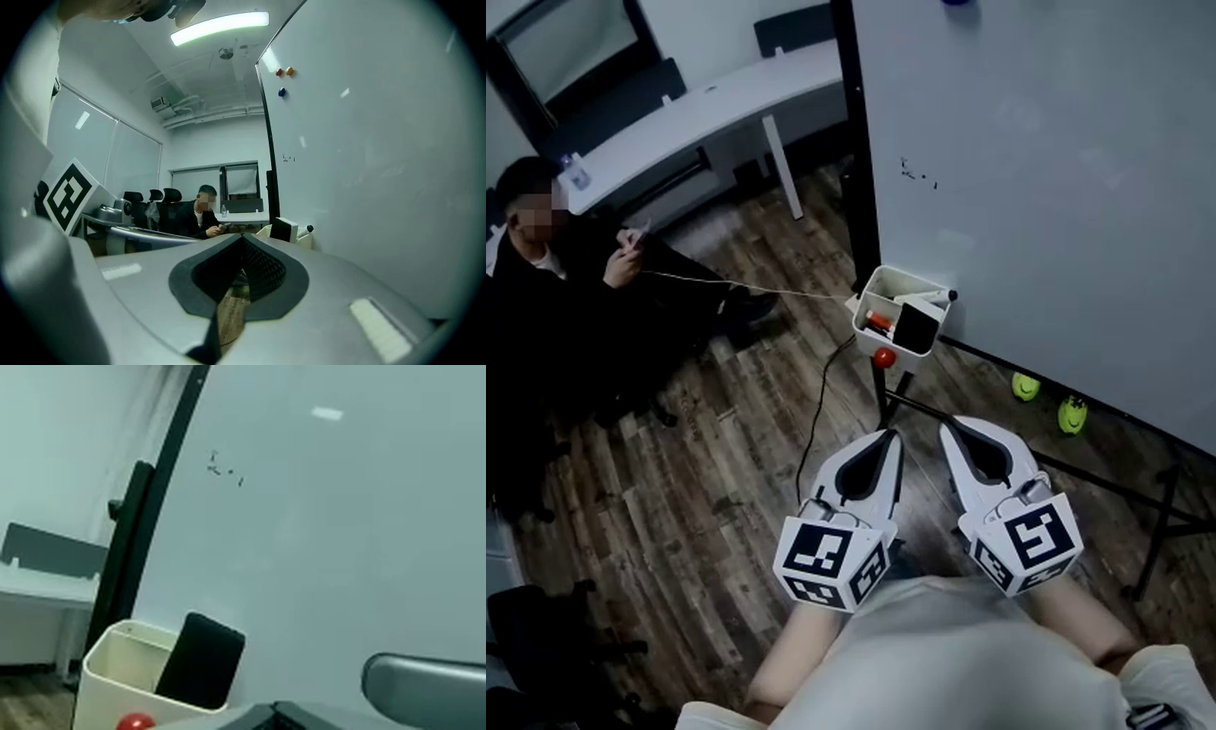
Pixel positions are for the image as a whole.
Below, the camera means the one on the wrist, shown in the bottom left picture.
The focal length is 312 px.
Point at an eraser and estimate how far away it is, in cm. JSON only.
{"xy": [204, 660], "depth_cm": 24.0}
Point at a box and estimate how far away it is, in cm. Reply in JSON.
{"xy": [125, 660], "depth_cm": 26.7}
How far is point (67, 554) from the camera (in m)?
1.982
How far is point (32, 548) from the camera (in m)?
1.747
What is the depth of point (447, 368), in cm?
36.7
